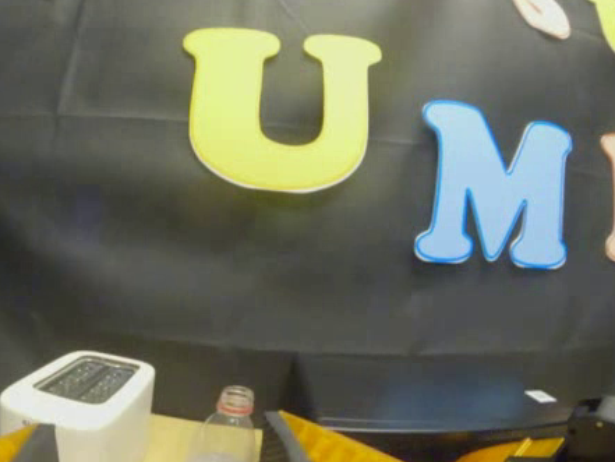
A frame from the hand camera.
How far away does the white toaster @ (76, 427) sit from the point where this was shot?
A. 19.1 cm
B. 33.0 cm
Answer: B. 33.0 cm
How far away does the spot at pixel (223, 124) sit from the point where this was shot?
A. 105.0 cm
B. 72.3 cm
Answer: B. 72.3 cm
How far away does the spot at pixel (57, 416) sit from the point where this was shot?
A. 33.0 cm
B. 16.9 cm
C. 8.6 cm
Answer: A. 33.0 cm
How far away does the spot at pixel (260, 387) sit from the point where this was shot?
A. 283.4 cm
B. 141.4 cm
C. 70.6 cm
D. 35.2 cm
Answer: C. 70.6 cm
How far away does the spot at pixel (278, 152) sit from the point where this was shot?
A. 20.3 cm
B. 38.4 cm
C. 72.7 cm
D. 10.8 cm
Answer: C. 72.7 cm
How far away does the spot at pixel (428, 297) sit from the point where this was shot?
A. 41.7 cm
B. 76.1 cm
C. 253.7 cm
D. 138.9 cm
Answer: B. 76.1 cm
